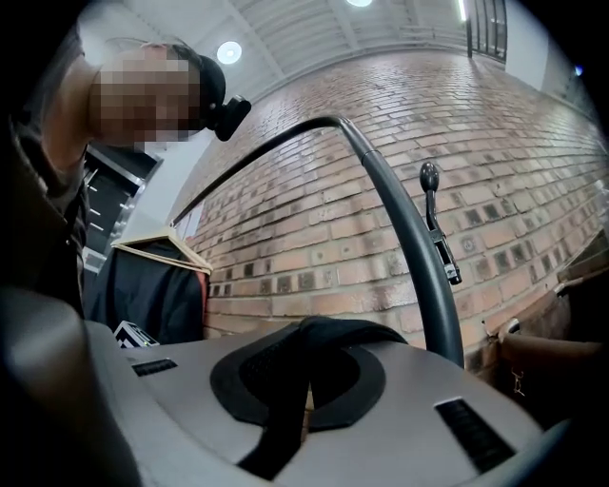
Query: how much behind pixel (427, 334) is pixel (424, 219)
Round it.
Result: That's about 23 cm.
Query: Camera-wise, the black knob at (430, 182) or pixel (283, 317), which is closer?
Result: Going with the black knob at (430, 182).
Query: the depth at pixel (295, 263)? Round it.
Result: About 41 cm.
